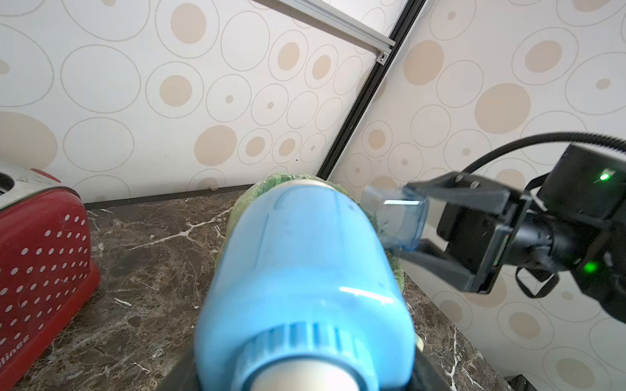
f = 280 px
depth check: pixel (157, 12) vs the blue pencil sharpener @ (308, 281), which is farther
Probably pixel (157, 12).
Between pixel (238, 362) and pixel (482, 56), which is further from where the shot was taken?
I'd go with pixel (482, 56).
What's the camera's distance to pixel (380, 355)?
Around 6.7 cm.
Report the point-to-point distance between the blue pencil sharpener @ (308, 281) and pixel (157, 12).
Around 50.2 cm, point to point.
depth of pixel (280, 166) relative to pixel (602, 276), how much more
Pixel (280, 166) is farther by 56.2 cm.
